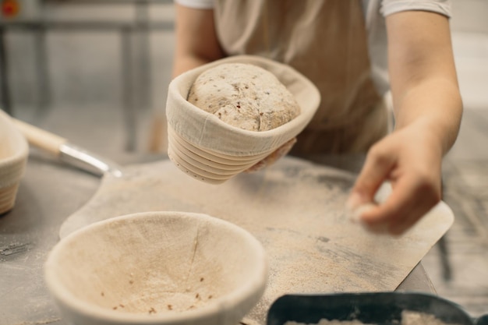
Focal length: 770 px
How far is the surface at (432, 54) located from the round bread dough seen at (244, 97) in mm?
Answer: 285 millimeters
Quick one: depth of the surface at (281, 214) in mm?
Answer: 1261 millimeters
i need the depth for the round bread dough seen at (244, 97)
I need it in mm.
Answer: 1117 millimeters
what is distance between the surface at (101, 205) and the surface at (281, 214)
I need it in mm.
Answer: 295 millimeters
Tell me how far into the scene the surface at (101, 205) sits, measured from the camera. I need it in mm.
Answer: 1260 millimeters
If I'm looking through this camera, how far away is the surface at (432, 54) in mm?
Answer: 1137 millimeters
